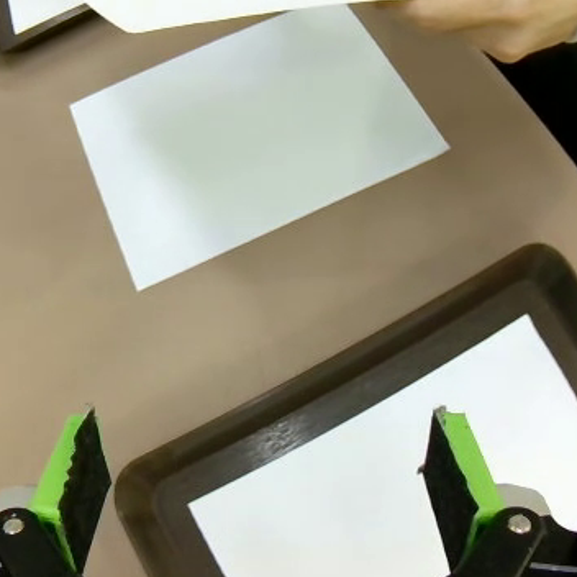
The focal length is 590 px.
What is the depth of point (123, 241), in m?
0.494
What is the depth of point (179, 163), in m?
0.515
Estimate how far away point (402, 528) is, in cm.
38.8
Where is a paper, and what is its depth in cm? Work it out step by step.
Pixel: (218, 146)
Edge pixels: (103, 198), (391, 68)
Apparent size = √((391 − 103)² + (198 − 68)²) = 316 px
True size ≈ 29.3 cm
Depth = focal length × true size / apparent size = 590 × 29.3 / 316 = 54.7 cm
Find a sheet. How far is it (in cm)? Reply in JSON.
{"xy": [328, 531], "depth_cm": 39.2}
